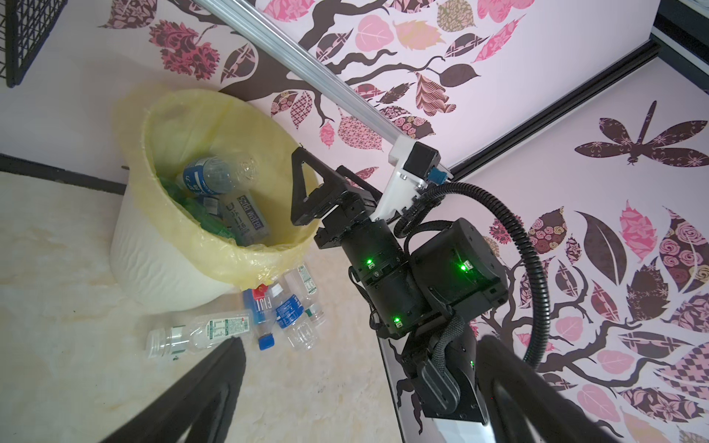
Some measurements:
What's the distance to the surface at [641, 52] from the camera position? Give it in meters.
0.571 m
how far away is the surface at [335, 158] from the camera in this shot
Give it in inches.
25.9 in
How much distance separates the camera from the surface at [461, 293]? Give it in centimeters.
21.4 cm
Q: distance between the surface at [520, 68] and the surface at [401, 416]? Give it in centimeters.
96.5 cm
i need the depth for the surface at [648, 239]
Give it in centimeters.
52.3 cm
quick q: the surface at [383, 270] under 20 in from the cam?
Yes
